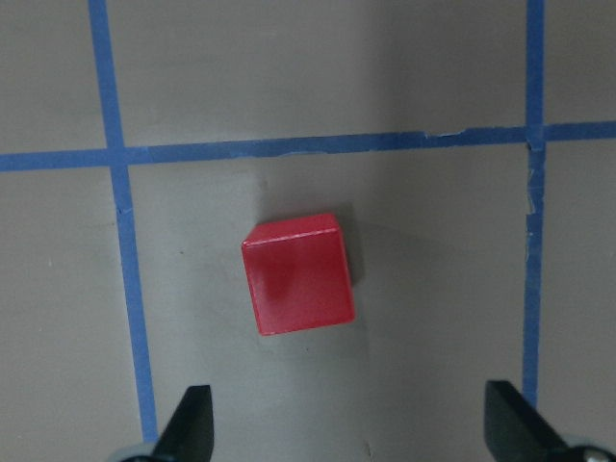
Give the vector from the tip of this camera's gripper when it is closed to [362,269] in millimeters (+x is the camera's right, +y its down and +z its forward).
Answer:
(18, -36, 103)

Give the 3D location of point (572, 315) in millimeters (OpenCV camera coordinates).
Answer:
(158, 50, 269)

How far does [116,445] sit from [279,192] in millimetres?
191

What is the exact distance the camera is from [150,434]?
28.2cm

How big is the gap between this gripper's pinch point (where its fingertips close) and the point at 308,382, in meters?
0.12

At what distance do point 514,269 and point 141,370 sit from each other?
0.23 meters

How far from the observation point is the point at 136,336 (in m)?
0.27

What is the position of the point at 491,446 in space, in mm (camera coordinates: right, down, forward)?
(57, 67, 140)

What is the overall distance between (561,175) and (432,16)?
115mm

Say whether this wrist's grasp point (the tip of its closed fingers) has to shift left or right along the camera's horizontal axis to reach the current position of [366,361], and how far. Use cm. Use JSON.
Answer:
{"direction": "right", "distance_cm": 2.2}

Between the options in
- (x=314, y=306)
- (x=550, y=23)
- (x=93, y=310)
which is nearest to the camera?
(x=314, y=306)

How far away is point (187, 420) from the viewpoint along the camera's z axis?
122 millimetres

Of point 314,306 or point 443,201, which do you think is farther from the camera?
point 443,201

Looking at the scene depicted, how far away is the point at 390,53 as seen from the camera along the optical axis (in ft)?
0.80

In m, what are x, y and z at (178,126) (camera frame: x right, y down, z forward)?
(-0.074, -0.059, 0.249)

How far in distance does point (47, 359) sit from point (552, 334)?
12.16 inches

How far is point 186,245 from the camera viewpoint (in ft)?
0.86

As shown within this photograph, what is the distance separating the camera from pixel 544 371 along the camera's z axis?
0.28 metres

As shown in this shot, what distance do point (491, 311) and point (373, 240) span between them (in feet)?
0.28

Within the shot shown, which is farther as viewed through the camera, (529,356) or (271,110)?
(529,356)

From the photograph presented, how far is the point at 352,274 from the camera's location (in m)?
0.26

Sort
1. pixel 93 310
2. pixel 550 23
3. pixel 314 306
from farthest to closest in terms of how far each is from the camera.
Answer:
pixel 93 310, pixel 550 23, pixel 314 306

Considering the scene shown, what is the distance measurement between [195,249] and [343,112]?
11.6 centimetres

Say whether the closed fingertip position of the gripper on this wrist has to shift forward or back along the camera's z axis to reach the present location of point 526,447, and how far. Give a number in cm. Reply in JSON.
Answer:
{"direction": "back", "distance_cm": 4.4}

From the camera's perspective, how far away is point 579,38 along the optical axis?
9.51 inches

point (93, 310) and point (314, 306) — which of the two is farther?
point (93, 310)

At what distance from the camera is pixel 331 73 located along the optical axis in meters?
0.24
